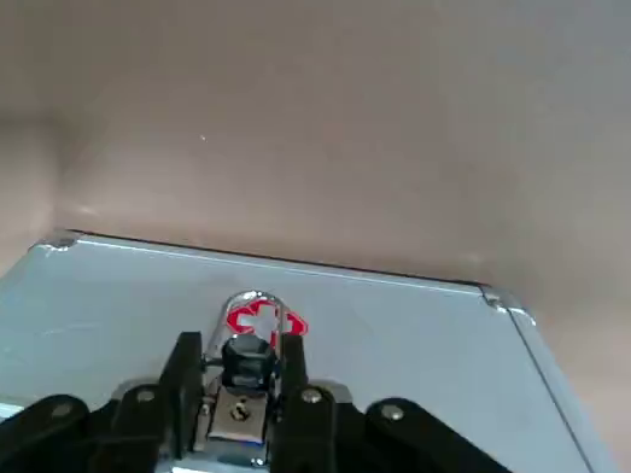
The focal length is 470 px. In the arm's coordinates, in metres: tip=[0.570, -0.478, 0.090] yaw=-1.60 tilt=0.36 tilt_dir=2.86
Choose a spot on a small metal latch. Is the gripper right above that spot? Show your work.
Small metal latch: pixel (239, 415)
Spot straight below the gripper: (242, 358)
Offset right in the picture ≈ 0.003 m
Offset up in the picture ≈ 0.001 m
Picture right, in the arm's axes = (cos(yaw), sin(yaw)) = (cos(-1.60), sin(-1.60)) = (-0.029, -1.000)
Picture up, in the arm's axes = (-sin(yaw), cos(yaw)) = (1.000, -0.029)
Move = offset right × picture right + offset up × picture up = 0.003 × (-0.029, -1.000) + 0.001 × (1.000, -0.029) = (0.001, -0.003) m
New position = tip + move = (0.570, -0.478) + (0.001, -0.003) = (0.571, -0.481) m
Distance to move = √(0.001² + (-0.003)²) = 0.003 m
Lined up (within 0.02 m)? 0.003 < 0.02, so yes
